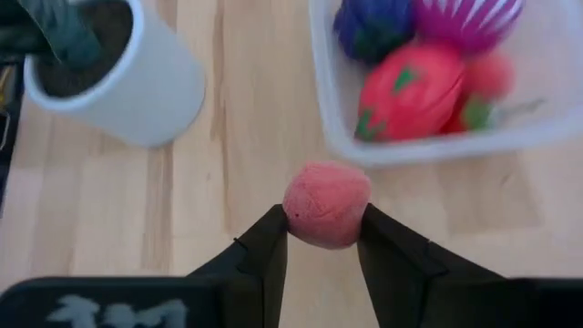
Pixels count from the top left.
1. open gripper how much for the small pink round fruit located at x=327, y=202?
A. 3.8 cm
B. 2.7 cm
B. 2.7 cm
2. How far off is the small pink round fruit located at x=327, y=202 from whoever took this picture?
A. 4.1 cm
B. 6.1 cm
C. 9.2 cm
C. 9.2 cm
